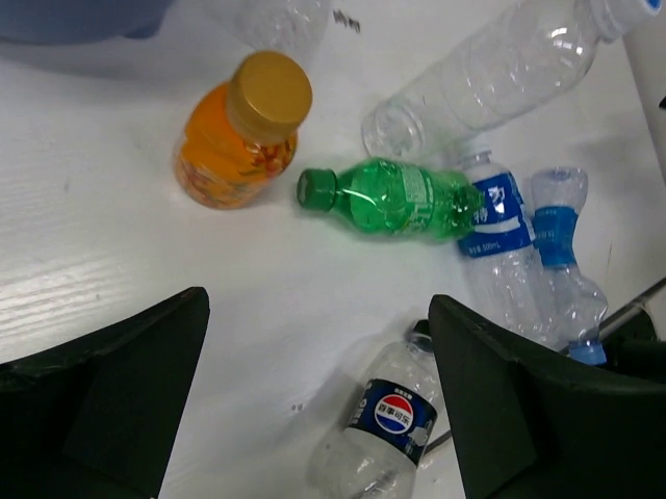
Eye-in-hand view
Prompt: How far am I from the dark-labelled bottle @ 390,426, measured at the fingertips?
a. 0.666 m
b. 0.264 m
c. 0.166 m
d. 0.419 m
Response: c

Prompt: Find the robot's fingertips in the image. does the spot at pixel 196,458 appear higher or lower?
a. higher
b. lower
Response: b

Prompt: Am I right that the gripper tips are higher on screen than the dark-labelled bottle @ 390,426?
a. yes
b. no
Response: a

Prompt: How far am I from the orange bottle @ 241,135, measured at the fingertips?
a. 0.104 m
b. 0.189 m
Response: a

